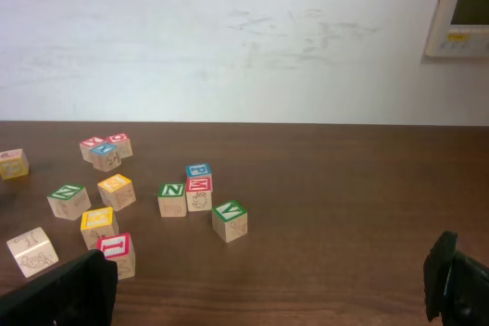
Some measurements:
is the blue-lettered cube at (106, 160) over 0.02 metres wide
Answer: yes
